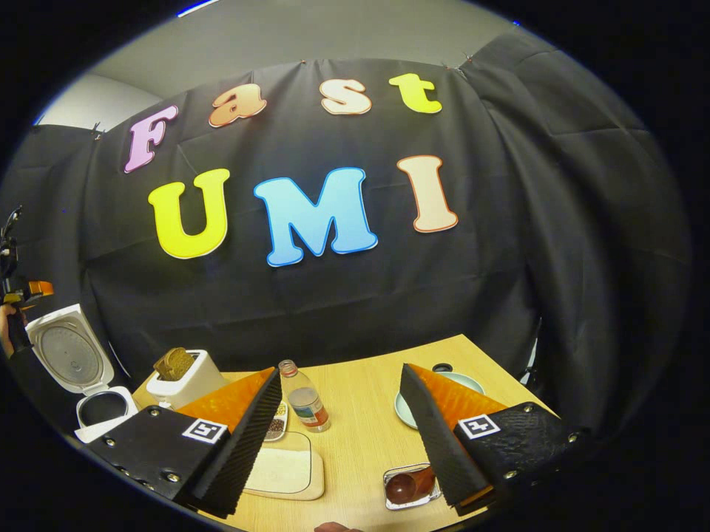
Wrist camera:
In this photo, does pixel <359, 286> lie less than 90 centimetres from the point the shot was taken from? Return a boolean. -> True
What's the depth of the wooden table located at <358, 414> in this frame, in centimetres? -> Measured from the camera, the wooden table located at <358, 414> is 43.7 centimetres away.
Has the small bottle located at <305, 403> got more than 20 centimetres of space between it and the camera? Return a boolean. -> True
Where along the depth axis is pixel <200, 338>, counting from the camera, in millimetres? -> From the lens, pixel <200, 338> is about 664 millimetres away.
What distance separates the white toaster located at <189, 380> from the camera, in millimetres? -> The white toaster located at <189, 380> lies at roughly 376 millimetres from the camera.
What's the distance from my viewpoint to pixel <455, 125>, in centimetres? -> Along the camera's viewing axis, pixel <455, 125> is 74.1 centimetres out.
